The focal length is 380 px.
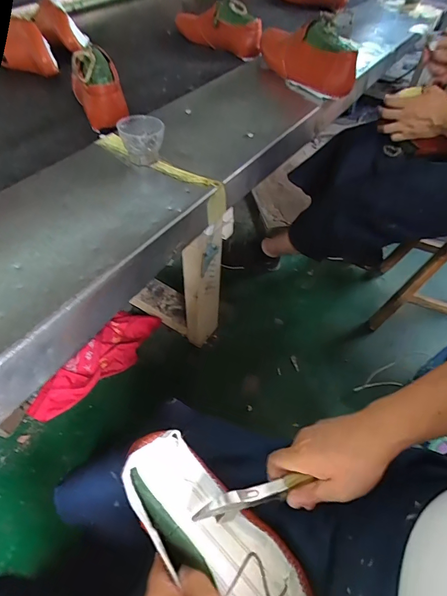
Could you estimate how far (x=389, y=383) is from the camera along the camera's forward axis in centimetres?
109.5

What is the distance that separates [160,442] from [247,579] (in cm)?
14.7

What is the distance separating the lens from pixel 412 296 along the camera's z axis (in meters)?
1.111

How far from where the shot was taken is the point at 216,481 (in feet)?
1.293

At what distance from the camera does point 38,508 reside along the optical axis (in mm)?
893

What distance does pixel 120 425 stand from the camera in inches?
38.05

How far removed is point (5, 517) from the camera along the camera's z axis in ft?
2.875

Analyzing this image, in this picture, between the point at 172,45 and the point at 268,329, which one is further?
the point at 268,329

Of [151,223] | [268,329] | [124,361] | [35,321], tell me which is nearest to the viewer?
[35,321]

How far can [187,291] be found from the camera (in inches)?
36.97

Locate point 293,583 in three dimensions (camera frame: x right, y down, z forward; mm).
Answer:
(66, 270, 356)

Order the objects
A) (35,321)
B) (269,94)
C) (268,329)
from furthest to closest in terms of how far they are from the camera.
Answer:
(268,329) → (269,94) → (35,321)

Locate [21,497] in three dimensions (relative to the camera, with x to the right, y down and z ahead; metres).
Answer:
(-0.488, 0.481, 0.904)

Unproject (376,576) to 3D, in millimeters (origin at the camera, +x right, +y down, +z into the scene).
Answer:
(123, 225, 305)

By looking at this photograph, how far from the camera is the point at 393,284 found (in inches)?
53.22

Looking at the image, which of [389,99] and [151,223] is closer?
[151,223]

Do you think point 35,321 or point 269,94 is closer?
point 35,321

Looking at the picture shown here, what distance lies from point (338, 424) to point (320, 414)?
74.1 centimetres

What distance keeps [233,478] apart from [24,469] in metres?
0.751

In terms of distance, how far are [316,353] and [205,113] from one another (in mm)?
787

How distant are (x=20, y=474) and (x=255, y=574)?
81.3 cm

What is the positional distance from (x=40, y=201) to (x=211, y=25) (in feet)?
2.449

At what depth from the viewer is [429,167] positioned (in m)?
0.814
